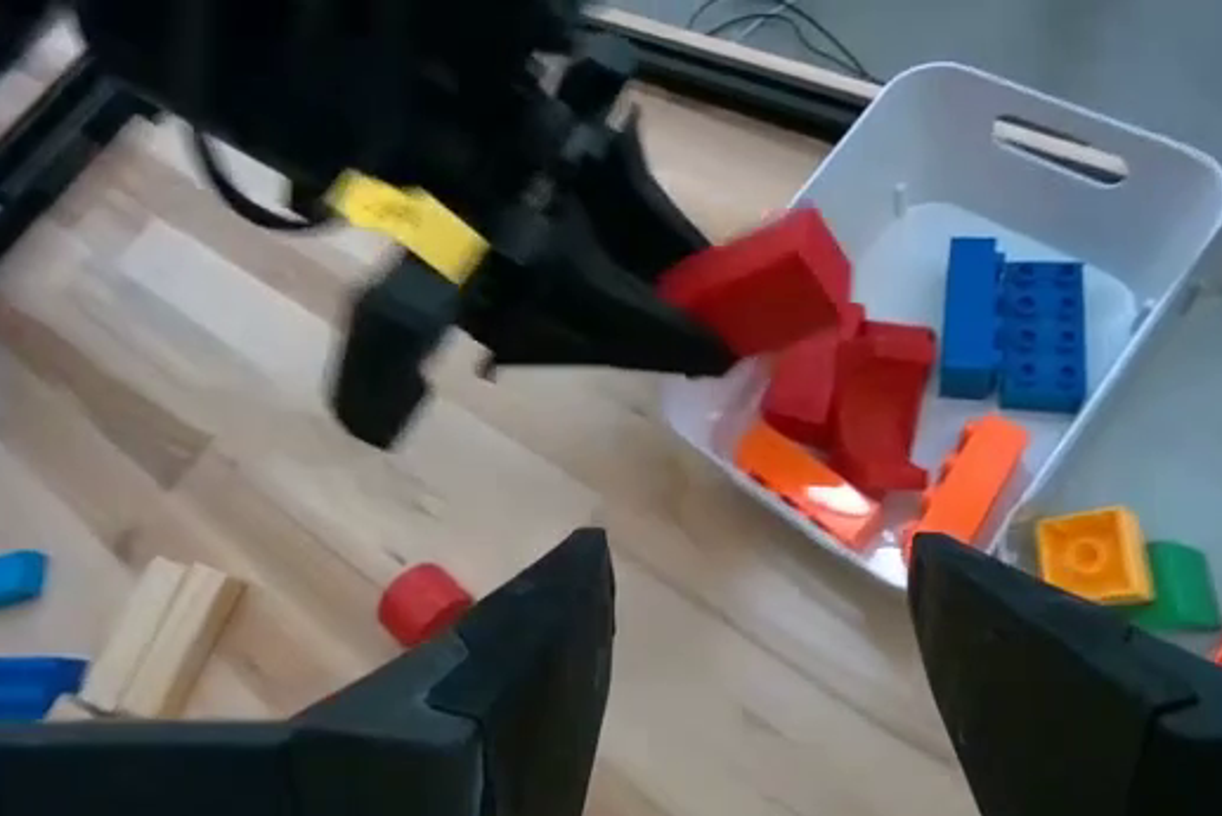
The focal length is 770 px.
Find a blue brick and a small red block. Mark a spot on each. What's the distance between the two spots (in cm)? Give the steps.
Blue brick: pixel (972, 292), depth ≈ 32.4 cm
Small red block: pixel (426, 601), depth ≈ 35.1 cm
Offset in the image plane ≈ 27.7 cm
Depth offset = 35.1 - 32.4 = 2.7 cm
Straight-line distance = √(offset in the image plane² + depth offset²) = √(27.7² + 2.7²) = 27.8 cm
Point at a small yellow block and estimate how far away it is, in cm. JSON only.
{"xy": [1093, 554], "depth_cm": 28.5}
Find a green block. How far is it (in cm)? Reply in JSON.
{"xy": [1183, 611], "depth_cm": 27.7}
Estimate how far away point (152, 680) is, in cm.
37.7
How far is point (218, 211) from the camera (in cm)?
52.0
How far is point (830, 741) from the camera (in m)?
0.306
